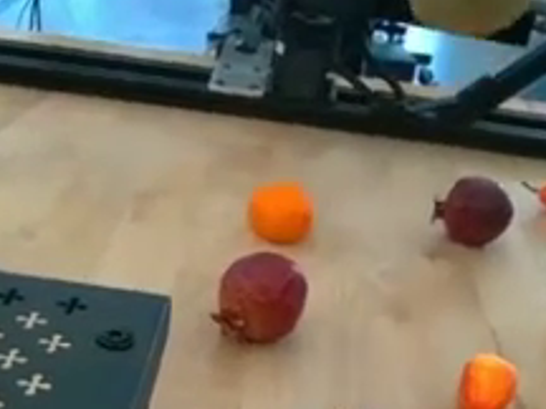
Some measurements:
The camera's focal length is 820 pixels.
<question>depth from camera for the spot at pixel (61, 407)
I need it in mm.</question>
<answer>168 mm.</answer>
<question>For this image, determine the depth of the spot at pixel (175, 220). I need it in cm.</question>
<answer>55.5 cm.</answer>
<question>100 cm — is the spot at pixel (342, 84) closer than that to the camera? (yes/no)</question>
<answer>Yes.</answer>
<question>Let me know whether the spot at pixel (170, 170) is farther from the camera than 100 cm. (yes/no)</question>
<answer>No.</answer>
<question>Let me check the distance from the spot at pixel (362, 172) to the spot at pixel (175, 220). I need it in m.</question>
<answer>0.183 m.</answer>
